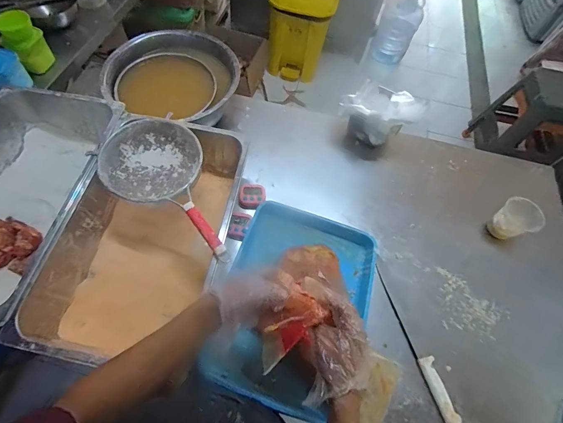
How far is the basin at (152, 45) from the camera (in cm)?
95.7
